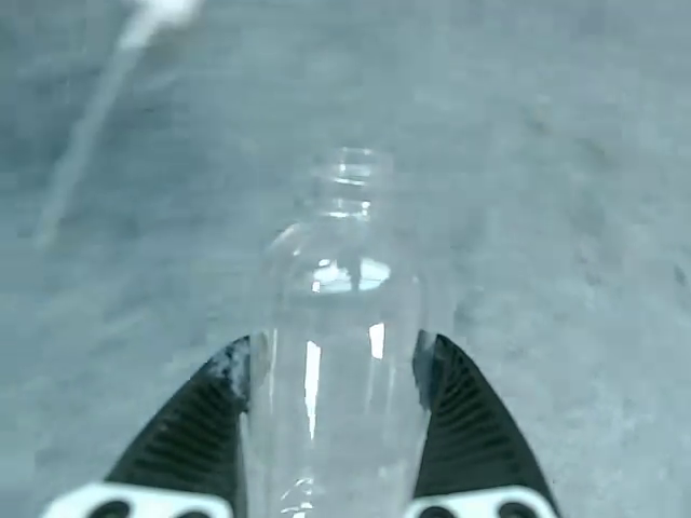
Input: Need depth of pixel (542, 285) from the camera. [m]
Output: Somewhere near 0.249 metres.
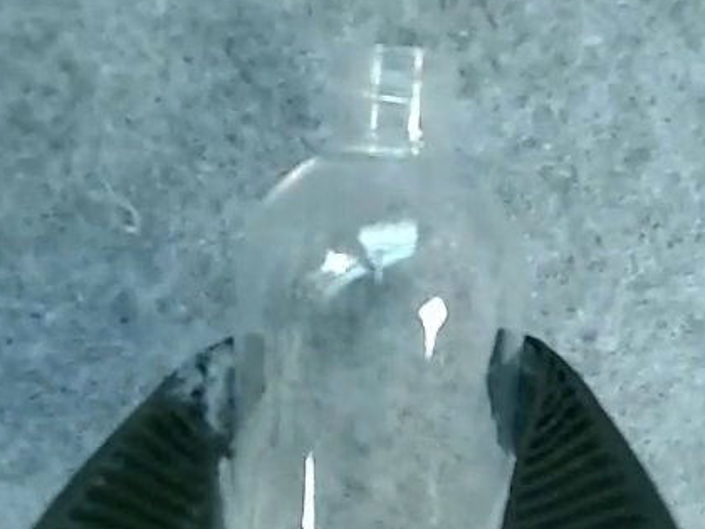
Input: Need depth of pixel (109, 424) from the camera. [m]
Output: Somewhere near 0.149 metres.
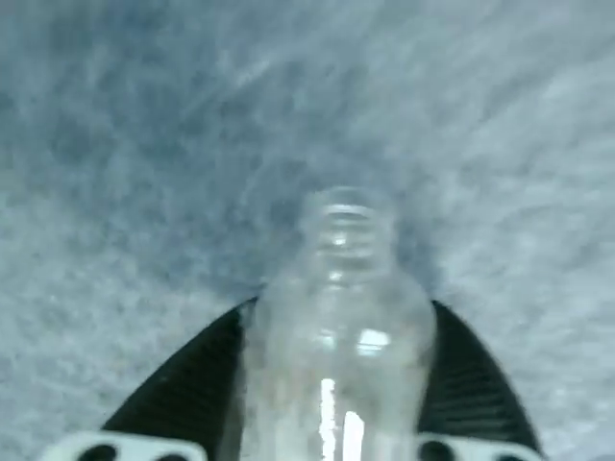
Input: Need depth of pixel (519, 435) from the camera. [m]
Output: Somewhere near 0.078 metres.
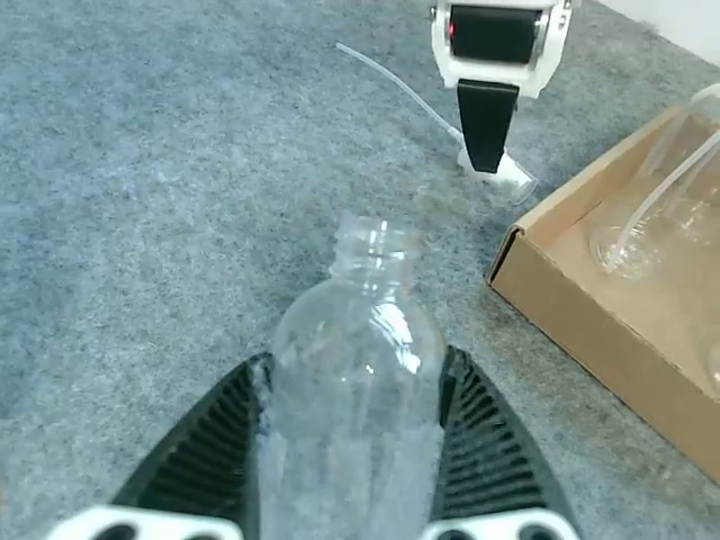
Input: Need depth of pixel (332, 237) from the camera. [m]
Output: Somewhere near 0.251 metres.
